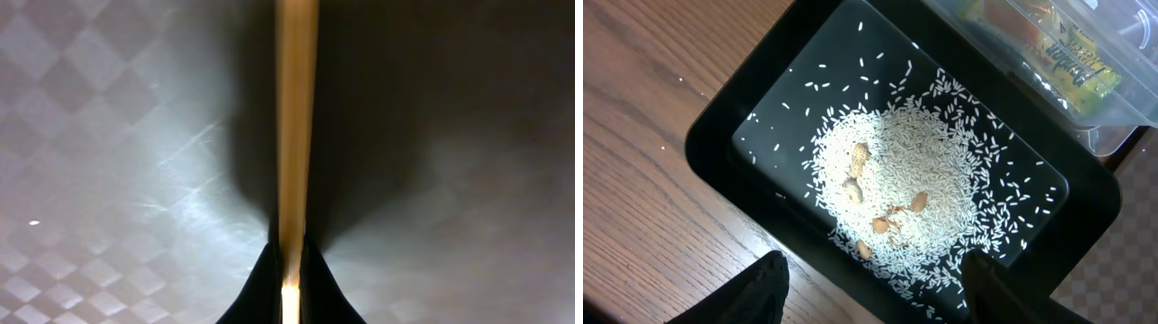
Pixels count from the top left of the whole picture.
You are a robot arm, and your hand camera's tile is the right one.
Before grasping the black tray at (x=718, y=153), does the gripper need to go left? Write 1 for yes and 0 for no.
1
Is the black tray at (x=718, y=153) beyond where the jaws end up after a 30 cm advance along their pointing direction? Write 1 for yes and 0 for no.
0
